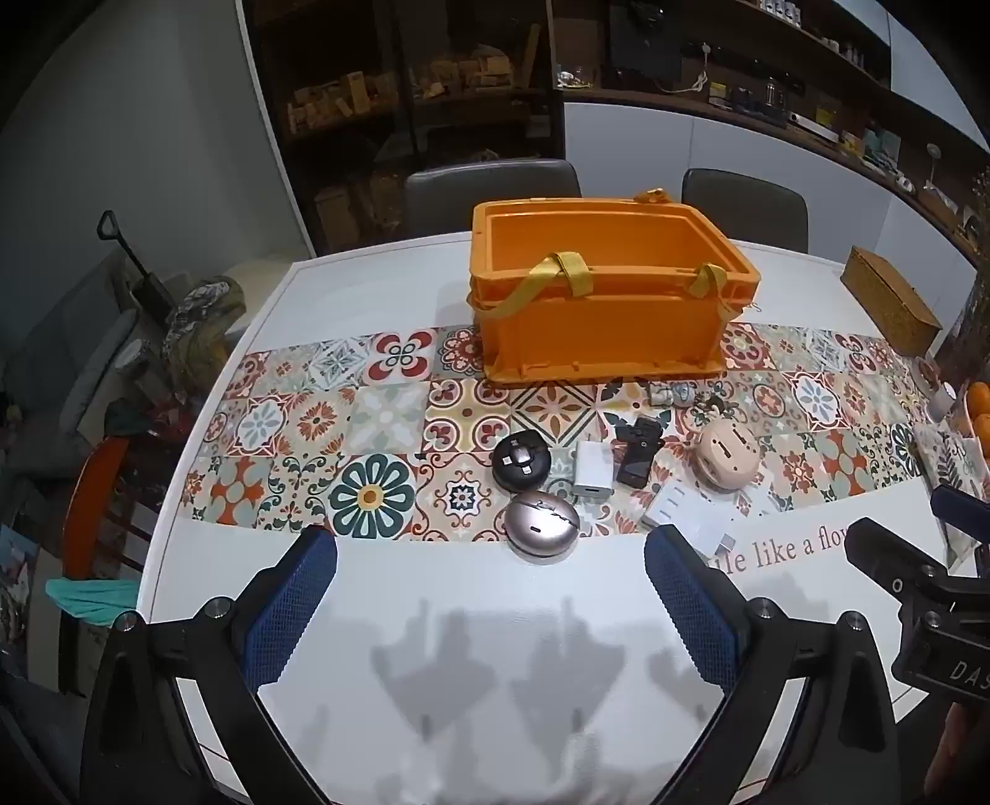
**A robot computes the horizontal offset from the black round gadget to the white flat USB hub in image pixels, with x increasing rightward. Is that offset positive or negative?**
Positive

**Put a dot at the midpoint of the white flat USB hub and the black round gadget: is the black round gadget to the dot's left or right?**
Left

